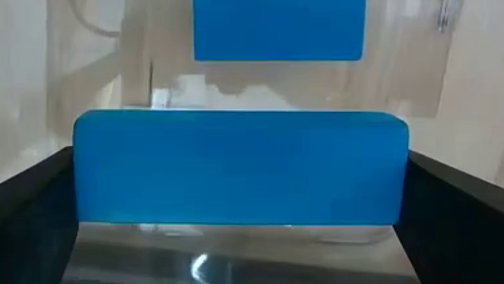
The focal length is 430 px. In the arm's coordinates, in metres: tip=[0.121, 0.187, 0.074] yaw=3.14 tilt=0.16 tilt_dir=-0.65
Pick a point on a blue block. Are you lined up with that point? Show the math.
Blue block: at (240, 167)
Going straight down, the gripper lands at: (244, 167)
Gap right in the picture ≈ -0.001 m
Gap up in the picture ≈ 0.006 m
Picture right, in the arm's axes = (cos(yaw), sin(yaw)) = (cos(3.14), sin(3.14)) = (-1.000, 0.002)
Picture up, in the arm's axes = (-sin(yaw), cos(yaw)) = (-0.002, -1.000)
Move = gap right × picture right + gap up × picture up = -0.001 × (-1.000, 0.002) + 0.006 × (-0.002, -1.000) = (0.001, -0.006) m
Target = tip + move = (0.121, 0.187) + (0.001, -0.006) = (0.122, 0.181) m
Distance to move = √(0.001² + (-0.006)²) = 0.006 m
Lined up (within 0.02 m)? 0.006 < 0.02, so yes
